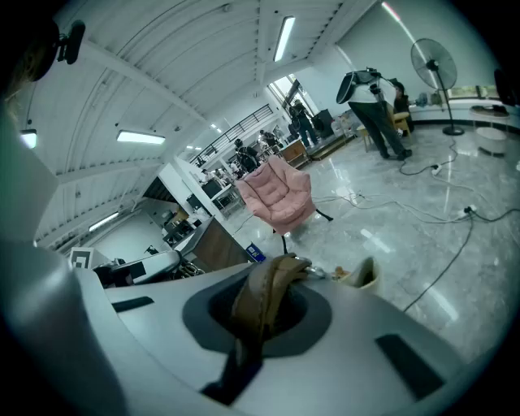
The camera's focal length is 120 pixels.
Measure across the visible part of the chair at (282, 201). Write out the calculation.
Physical size ≈ 52.8 cm
Endpoints: (260, 218), (310, 181)
Size in pixels = √((310 − 260)² + (218 − 181)²) = 62 px
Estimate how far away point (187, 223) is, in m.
3.85
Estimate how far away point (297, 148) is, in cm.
299.1
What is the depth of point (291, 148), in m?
3.00
